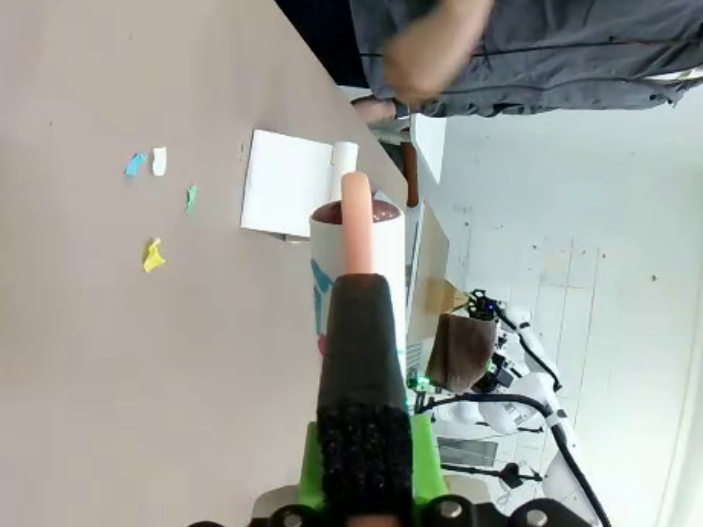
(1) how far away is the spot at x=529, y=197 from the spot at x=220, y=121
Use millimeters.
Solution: 3912 mm
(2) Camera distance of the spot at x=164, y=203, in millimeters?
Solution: 417 mm
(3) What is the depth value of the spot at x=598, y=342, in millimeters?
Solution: 3781 mm
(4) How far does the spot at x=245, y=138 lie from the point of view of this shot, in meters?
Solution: 0.536 m
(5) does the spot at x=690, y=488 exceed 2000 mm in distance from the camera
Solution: yes
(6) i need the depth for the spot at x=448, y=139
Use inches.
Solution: 171.0 in
